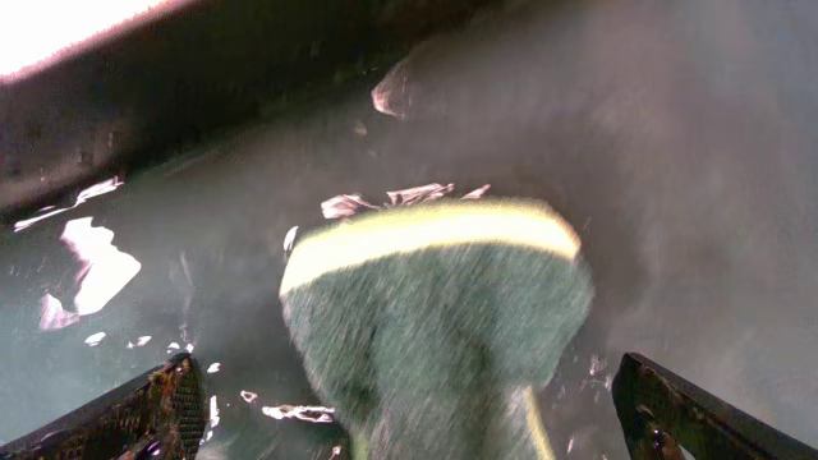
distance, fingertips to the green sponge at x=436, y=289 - 26 millimetres
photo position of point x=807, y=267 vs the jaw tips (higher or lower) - higher
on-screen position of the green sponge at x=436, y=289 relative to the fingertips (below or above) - above
